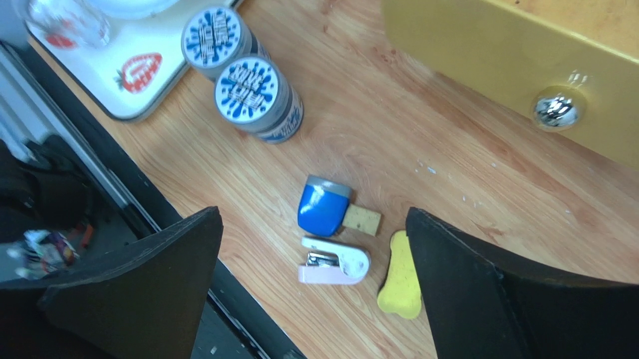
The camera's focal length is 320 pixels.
If a photographer sorted just the chrome knob and the round canister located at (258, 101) into near and far layers, would the chrome knob go in the foreground or the background? -> the foreground
Suppose two copies of the chrome knob slid sideways at the same speed in opposite directions. Which way, right or left, is the one that exits the photo first going? -> right
If the round canister and the chrome knob were packed in a box in reverse order from how the photo shows them, which side would the round canister be on, right or left? -> right
A robot ignoring depth compares the image sizes of the round canister and the chrome knob. Would it overestimate or underestimate the true size of the chrome knob relative to the round canister? -> overestimate
If I rotate the picture 90 degrees clockwise, is the gripper below or above the round canister? -> below
Which way should the gripper drift, right or left, to bump into the yellow drawer located at (522, 49)? -> right
